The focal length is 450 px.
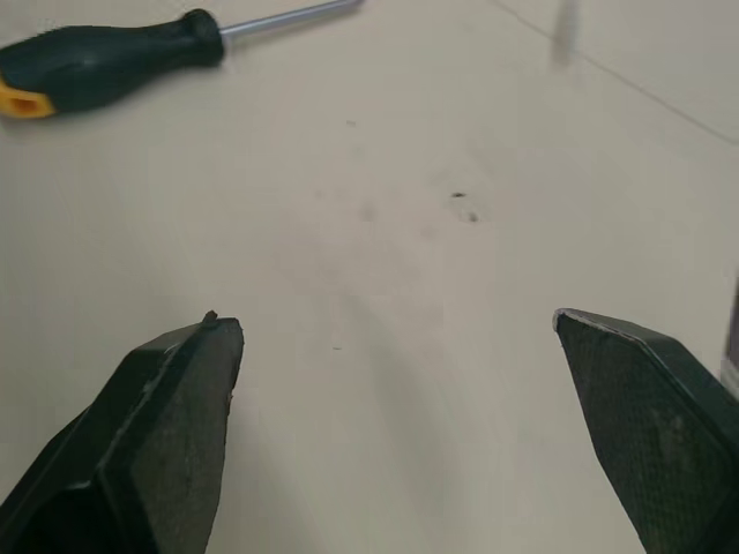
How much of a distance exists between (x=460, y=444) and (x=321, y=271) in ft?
0.252

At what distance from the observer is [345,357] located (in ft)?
0.516

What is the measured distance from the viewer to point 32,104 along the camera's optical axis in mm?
156

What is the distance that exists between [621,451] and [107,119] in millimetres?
194

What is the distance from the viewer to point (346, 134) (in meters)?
0.189

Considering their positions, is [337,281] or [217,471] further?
[337,281]

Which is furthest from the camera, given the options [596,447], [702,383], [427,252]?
[427,252]

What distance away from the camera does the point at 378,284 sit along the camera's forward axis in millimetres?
169

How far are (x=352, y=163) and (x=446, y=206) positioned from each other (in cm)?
4.2

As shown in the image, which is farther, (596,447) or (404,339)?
(404,339)

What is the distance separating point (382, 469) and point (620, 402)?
0.089 metres

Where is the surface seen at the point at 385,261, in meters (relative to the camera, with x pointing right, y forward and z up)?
(0.005, 0.173, 0.007)

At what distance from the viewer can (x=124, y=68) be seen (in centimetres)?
16.4

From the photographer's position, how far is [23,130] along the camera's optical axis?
0.164m

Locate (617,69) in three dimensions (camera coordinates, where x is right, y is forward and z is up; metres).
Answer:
(0.130, 0.236, 0.110)

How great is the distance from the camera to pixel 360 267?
17.1 cm

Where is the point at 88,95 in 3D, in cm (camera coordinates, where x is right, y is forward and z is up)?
(-10.2, 16.2, 6.6)

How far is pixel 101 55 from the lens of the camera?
0.158 m

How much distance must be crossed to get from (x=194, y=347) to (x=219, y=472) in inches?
0.97

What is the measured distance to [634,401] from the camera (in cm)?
7.0

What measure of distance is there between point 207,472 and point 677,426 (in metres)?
0.070

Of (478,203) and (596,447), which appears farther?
(478,203)

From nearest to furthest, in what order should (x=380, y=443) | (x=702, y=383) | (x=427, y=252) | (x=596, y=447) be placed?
(x=702, y=383), (x=596, y=447), (x=380, y=443), (x=427, y=252)
